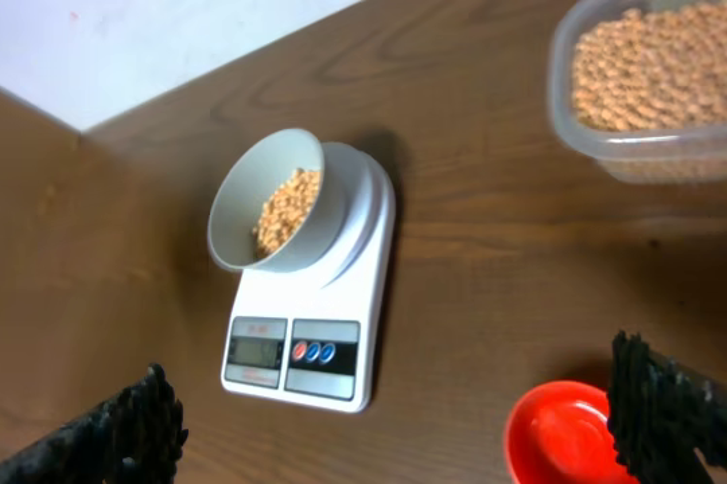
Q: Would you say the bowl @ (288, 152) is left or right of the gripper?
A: left
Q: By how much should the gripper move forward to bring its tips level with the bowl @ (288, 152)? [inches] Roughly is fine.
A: 12
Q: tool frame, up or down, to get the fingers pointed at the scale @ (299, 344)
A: down
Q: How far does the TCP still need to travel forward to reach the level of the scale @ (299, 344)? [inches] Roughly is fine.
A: 8
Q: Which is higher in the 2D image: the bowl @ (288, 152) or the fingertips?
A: the bowl @ (288, 152)
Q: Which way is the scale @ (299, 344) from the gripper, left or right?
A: left
